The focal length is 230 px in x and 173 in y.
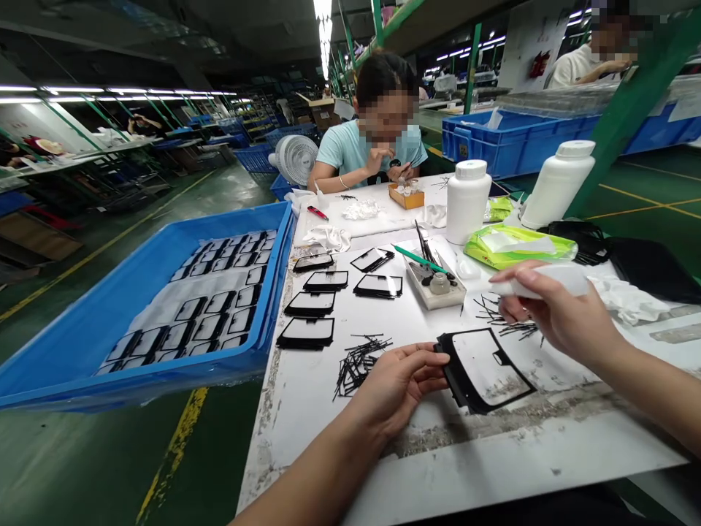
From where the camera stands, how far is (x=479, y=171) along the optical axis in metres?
0.321

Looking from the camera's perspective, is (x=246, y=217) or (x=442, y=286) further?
(x=246, y=217)

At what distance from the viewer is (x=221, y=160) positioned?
15.747ft

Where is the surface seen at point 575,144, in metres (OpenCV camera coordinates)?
(0.337, -0.235, 0.297)

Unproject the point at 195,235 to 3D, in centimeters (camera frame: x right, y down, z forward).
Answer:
(-56.2, -13.5, 96.6)

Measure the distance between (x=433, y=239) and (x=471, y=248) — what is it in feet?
0.338

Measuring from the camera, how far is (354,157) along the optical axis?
0.866 metres

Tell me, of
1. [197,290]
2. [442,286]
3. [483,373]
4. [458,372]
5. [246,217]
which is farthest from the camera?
[246,217]

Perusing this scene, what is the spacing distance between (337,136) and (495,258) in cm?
79.7

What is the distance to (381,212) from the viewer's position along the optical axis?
0.628 m

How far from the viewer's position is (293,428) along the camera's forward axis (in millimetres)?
269

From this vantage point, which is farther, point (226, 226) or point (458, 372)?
point (226, 226)

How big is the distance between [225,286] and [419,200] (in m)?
0.623

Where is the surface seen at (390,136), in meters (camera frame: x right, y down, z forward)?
(0.158, -0.645, 0.879)

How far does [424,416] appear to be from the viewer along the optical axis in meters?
0.237

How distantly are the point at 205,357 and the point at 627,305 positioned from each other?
1.984ft

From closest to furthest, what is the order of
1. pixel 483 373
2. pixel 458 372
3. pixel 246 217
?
pixel 458 372
pixel 483 373
pixel 246 217

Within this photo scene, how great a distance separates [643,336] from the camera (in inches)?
9.07

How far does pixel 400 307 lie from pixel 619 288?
0.995 ft

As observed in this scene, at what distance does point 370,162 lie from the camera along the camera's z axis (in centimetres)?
70.8

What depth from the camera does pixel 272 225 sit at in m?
0.951

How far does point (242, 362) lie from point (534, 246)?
52.5 centimetres

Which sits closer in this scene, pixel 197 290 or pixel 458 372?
pixel 458 372
